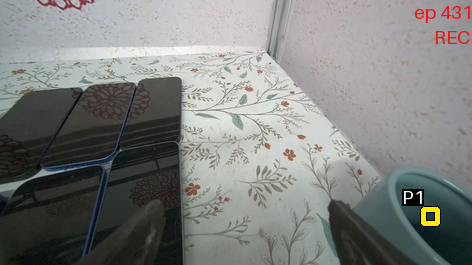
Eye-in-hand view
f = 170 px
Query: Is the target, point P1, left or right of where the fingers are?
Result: right
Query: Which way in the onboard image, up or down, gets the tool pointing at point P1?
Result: down
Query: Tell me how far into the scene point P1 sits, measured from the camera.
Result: 15.4 cm
